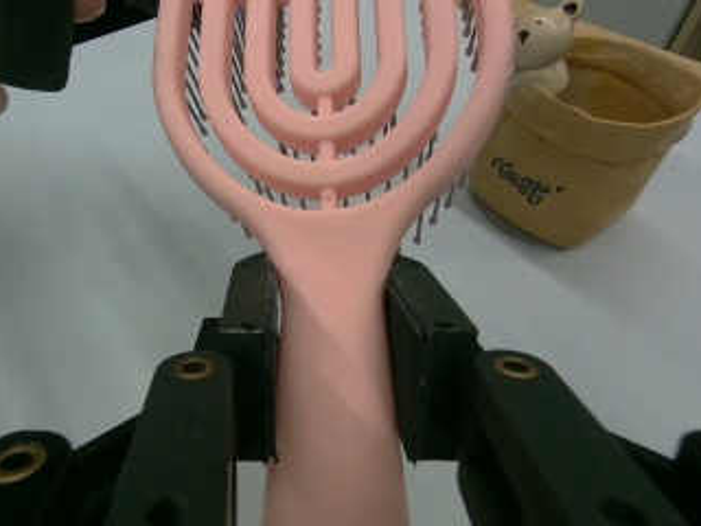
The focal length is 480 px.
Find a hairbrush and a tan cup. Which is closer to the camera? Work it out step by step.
Hairbrush: at (314, 143), depth ≈ 8.8 cm
Tan cup: at (579, 143), depth ≈ 20.2 cm
Compare the depths: 8.8 < 20.2
Closer to the camera: hairbrush
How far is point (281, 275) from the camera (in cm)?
8.1
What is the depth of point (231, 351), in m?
0.065
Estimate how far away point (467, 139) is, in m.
0.081
